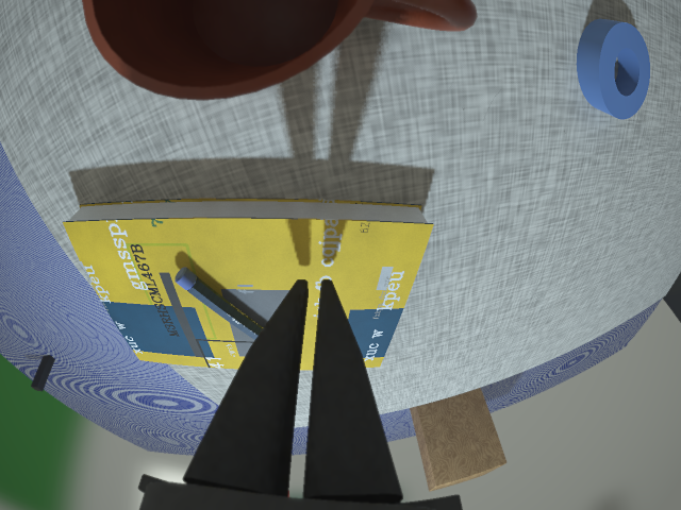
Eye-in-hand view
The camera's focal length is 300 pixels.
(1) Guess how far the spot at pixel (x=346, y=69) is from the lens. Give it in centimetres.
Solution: 11.7 cm
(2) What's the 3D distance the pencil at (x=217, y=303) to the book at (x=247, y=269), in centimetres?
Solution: 2.9 cm
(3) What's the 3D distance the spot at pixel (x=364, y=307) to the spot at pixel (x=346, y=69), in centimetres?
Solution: 13.9 cm
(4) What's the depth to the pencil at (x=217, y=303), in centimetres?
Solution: 16.1 cm
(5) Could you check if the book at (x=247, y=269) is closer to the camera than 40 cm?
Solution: yep
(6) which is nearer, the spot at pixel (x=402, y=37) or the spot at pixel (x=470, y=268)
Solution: the spot at pixel (x=402, y=37)
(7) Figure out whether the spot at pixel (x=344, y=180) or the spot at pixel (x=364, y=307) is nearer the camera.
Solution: the spot at pixel (x=344, y=180)
